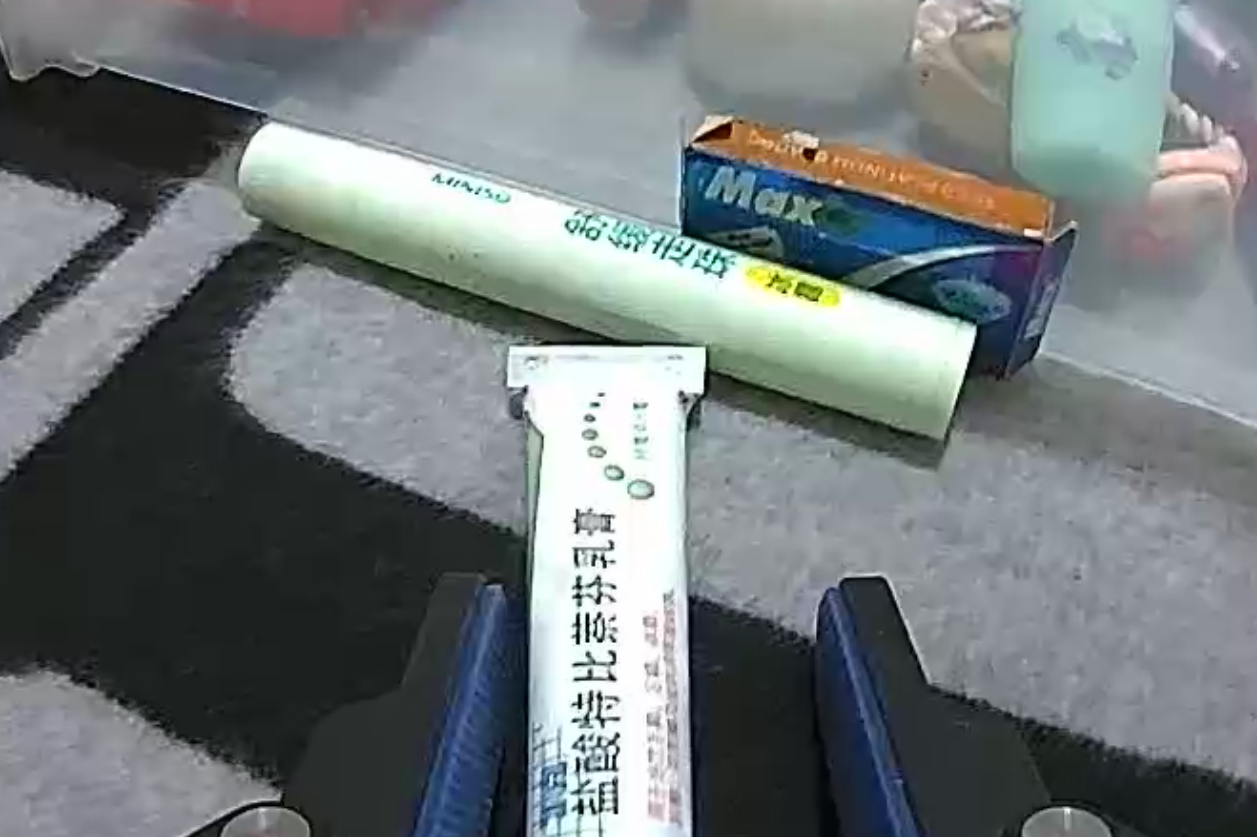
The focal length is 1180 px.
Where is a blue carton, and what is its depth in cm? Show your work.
Location: (866, 216)
Edges: (695, 140), (1052, 309)
Apparent span = √((1052 - 695)² + (309 - 140)²) = 395 px
True span ≈ 5.0 cm
Depth = focal length × true span / apparent span = 1180 × 5.0 / 395 = 14.9 cm
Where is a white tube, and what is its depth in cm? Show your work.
Location: (609, 645)
Edges: (527, 710), (691, 710)
Apparent span = 691 - 527 = 164 px
True span ≈ 1.6 cm
Depth = focal length × true span / apparent span = 1180 × 1.6 / 164 = 11.5 cm
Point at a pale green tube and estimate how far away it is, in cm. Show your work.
Location: (599, 283)
Edges: (583, 327), (617, 218)
Apparent span = √((617 - 583)² + (327 - 218)²) = 114 px
True span ≈ 1.5 cm
Depth = focal length × true span / apparent span = 1180 × 1.5 / 114 = 15.5 cm
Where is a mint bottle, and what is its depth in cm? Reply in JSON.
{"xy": [1095, 54], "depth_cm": 12.3}
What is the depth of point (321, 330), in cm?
15.9
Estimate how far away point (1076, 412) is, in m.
0.151
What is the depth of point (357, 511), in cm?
13.8
